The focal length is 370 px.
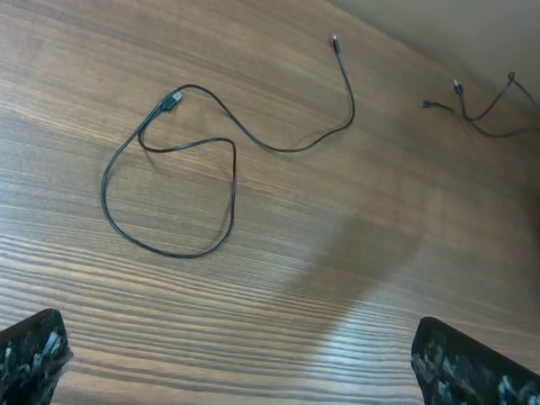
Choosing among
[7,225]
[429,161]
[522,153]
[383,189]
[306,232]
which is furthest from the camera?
[522,153]

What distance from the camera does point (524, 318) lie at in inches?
26.68

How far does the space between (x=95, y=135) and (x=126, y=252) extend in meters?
0.135

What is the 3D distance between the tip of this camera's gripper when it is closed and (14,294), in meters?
0.325

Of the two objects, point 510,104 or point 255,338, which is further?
point 510,104

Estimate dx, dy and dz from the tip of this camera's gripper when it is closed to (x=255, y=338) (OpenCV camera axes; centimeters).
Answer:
(-0.9, 12.4, 32.9)

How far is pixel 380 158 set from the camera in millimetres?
603

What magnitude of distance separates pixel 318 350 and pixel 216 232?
0.197 meters

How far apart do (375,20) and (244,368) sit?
63.3 cm

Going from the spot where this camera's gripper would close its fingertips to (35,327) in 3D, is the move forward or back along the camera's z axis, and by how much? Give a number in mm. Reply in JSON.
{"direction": "back", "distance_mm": 17}

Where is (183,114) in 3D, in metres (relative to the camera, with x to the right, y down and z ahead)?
(-0.108, -0.111, 0.452)

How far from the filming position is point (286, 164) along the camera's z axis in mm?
508

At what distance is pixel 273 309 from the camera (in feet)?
1.456

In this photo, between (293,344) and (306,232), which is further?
(306,232)

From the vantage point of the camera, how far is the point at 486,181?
0.730 meters

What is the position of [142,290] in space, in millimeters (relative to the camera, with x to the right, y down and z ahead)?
(-135, 93, 376)

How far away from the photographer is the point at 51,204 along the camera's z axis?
1.159 feet

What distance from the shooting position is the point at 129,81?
16.82 inches

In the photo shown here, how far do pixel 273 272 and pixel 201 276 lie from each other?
0.308 ft

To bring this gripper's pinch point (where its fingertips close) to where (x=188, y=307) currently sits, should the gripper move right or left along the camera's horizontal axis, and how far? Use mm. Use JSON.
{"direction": "left", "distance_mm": 82}

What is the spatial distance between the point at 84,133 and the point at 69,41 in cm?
11.6

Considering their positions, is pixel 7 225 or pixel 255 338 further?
pixel 255 338

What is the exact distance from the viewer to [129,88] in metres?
0.425

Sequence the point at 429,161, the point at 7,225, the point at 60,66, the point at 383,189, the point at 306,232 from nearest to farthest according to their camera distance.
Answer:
the point at 7,225
the point at 60,66
the point at 306,232
the point at 383,189
the point at 429,161

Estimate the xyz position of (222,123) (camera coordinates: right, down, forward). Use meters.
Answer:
(-0.063, -0.104, 0.475)

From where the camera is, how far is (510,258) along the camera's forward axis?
0.704 meters

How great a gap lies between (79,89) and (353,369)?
47.9 centimetres
